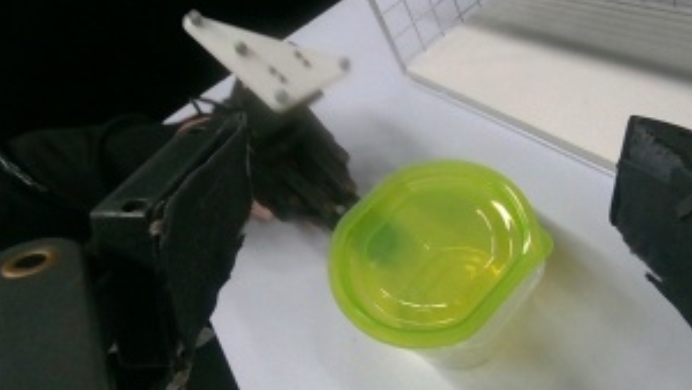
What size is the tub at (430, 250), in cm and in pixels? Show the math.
Physical size ≈ 9.9 cm
Edge pixels: (383, 342), (491, 169)
Size in the image = √((491 - 383)² + (342 - 169)²) = 204 px
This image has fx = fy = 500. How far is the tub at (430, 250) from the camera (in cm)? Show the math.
Distance = focal length × physical size / size in the image = 500 × 9.9 / 204 = 24.3 cm
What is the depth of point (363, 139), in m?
0.42
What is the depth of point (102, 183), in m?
0.35
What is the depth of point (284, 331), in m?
0.31
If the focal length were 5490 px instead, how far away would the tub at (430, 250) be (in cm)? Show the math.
Distance = focal length × physical size / size in the image = 5490 × 9.9 / 204 = 266.4 cm
